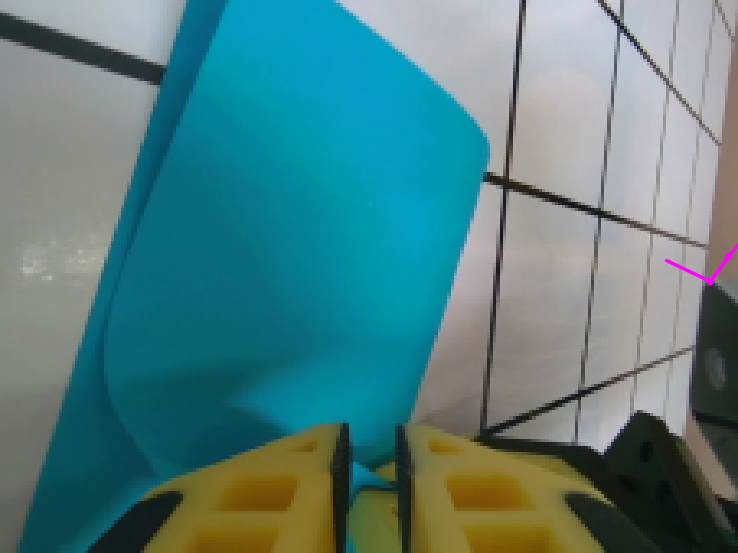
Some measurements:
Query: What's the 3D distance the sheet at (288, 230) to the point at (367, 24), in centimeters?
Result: about 6.0cm
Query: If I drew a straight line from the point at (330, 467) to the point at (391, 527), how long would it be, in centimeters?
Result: about 5.4cm
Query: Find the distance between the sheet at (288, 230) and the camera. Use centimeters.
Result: about 10.9cm
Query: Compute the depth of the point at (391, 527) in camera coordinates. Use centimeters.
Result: about 11.3cm
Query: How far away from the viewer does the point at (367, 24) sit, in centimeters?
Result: about 12.1cm
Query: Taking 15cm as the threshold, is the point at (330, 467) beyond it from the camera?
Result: no
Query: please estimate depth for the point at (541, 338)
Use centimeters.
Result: about 21.0cm
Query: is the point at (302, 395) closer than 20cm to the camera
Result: yes
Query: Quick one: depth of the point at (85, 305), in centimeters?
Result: about 8.2cm
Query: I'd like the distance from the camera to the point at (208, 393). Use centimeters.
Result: about 9.8cm
